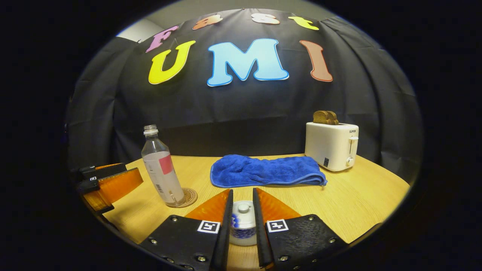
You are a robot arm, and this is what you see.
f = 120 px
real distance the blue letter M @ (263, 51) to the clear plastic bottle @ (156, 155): 0.647 meters.
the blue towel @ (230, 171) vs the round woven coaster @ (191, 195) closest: The round woven coaster.
